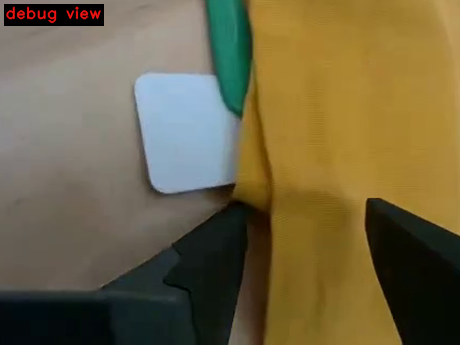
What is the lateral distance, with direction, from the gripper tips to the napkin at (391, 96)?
36 mm right
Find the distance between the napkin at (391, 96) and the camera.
139 mm
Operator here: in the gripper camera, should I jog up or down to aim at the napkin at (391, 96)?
Up
